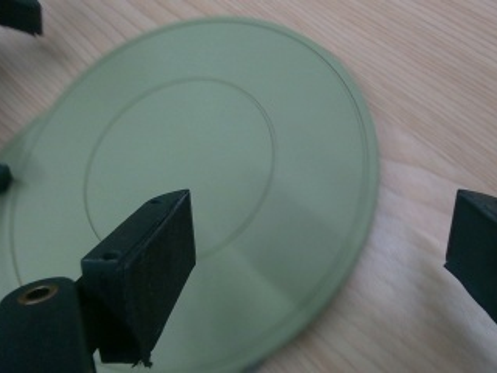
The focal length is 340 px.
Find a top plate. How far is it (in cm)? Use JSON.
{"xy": [216, 111], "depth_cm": 15.1}
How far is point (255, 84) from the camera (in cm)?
15.4
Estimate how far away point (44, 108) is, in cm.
18.4
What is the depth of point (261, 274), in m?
0.125
